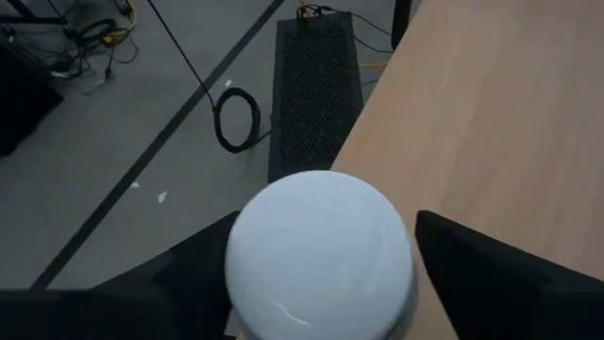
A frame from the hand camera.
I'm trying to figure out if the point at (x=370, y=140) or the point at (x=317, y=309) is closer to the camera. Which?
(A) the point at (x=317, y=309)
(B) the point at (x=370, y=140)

A

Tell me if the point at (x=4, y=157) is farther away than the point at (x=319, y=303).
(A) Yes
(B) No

A

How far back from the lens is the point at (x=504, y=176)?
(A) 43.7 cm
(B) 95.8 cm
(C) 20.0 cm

C

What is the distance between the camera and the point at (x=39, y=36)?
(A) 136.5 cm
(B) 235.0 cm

B

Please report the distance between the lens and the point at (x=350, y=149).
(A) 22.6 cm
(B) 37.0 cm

A

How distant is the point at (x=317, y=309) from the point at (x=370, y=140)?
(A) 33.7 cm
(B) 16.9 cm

B

